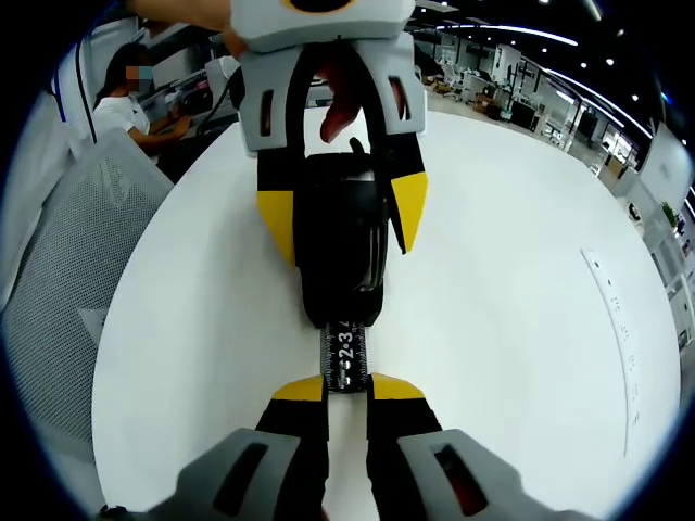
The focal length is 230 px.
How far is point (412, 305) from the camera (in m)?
0.154
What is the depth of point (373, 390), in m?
0.091
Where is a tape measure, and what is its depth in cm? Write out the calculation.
Location: (343, 342)
Edges: (321, 357), (365, 357)
Size in the image = 365 - 321 = 44 px
Physical size ~ 2.4 cm
Depth = focal length * physical size / size in the image = 230 * 2.4 / 44 = 12.5 cm
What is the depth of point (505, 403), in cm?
10.8
